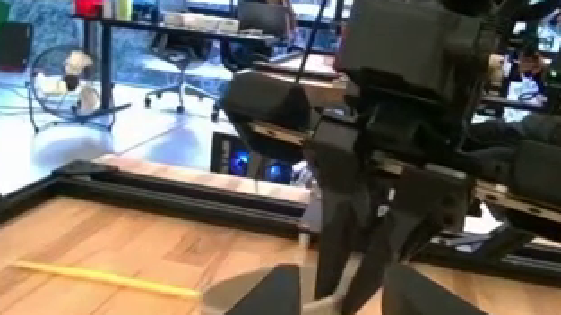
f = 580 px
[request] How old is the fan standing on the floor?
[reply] The photo can't show its age.
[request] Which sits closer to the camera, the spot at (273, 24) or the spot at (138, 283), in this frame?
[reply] spot at (138, 283)
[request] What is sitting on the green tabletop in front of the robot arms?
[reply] The tabletop isn't green; it's light brown wood.
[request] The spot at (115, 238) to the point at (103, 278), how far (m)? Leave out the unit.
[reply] 0.09
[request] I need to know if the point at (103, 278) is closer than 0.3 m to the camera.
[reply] No
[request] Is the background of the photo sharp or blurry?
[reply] The background is rather blurry and bright, with little fine detail visible.
